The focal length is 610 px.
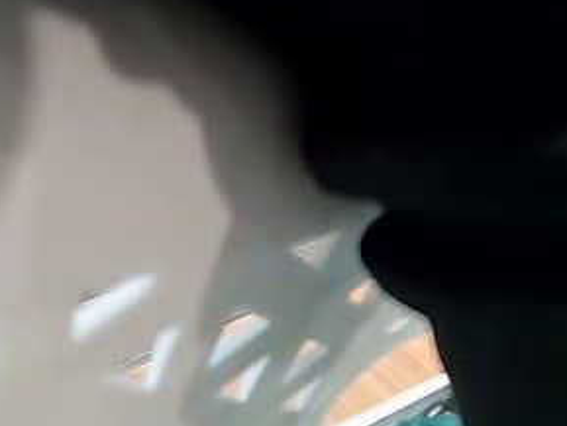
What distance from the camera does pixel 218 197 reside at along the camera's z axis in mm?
73

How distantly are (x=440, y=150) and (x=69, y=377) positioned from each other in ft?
0.171

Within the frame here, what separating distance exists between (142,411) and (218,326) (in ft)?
0.069

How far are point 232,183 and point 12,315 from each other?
29mm

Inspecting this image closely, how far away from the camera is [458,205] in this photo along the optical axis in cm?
6.3

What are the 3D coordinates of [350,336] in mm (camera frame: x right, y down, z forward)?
(13, 23, 116)

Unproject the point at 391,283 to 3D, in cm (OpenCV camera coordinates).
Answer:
(1.4, 0.9, 8.0)

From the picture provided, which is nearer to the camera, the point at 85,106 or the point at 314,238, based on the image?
the point at 85,106

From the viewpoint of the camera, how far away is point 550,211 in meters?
0.058

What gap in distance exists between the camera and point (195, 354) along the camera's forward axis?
0.091 meters

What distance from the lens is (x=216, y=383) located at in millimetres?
102

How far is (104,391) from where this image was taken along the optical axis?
0.271 feet

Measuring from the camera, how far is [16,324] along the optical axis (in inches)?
2.55

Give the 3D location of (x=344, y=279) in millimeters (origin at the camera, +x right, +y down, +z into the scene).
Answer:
(10, 11, 101)

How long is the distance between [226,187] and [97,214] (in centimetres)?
1.6

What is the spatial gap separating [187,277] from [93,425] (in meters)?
0.031

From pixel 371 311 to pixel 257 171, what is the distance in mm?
50

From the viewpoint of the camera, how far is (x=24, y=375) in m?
0.070

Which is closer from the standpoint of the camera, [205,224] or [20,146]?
[20,146]

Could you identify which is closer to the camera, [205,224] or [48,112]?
[48,112]

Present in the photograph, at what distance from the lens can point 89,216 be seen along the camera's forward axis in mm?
64
